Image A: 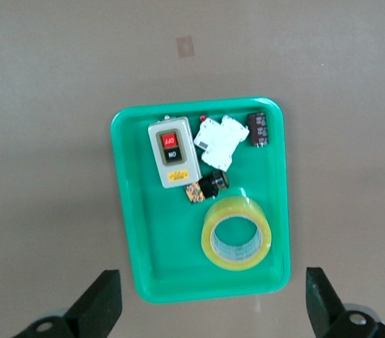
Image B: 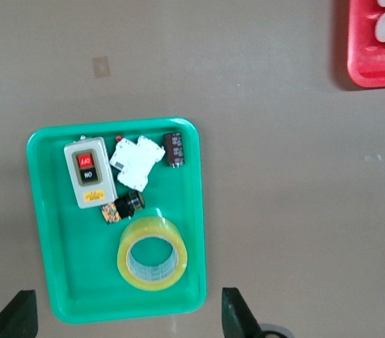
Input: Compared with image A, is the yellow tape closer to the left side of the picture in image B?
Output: yes
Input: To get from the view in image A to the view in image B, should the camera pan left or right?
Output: right
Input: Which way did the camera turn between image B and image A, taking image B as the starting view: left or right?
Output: left
